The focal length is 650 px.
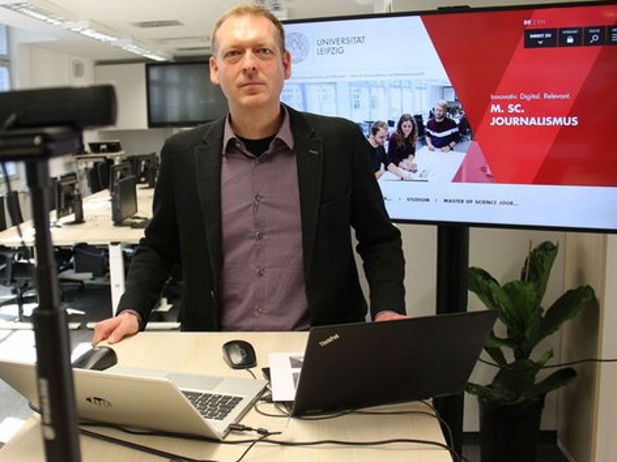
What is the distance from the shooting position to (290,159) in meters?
1.86

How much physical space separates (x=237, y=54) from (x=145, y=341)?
2.59 ft

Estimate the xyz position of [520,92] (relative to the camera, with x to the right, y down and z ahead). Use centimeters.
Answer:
(58, -38, 181)

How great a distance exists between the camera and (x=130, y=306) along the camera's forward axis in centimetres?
175

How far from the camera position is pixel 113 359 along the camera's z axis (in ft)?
4.76

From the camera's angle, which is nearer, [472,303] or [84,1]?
[472,303]

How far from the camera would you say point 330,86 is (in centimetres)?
207

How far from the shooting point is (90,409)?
122 centimetres

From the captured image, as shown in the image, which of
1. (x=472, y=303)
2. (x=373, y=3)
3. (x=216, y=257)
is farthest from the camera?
(x=373, y=3)

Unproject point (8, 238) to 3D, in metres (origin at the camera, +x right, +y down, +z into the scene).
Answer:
(-2.27, 0.05, 4.81)

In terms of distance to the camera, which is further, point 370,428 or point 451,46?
point 451,46

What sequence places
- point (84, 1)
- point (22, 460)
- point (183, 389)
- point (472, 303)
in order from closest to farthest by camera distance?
point (22, 460), point (183, 389), point (472, 303), point (84, 1)

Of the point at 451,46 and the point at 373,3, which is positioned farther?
the point at 373,3

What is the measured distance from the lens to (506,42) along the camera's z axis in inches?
70.7

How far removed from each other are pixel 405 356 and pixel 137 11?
765 cm

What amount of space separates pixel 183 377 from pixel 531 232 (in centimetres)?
201

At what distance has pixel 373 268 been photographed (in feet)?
6.13

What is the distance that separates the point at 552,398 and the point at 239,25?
2370 mm

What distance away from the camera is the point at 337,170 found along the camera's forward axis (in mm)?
1861

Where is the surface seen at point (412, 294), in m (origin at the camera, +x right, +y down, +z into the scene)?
(0.48, 0.29, 3.03)

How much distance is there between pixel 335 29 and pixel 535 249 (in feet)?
4.62

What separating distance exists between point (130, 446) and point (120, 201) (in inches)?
164

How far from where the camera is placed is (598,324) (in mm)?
2694
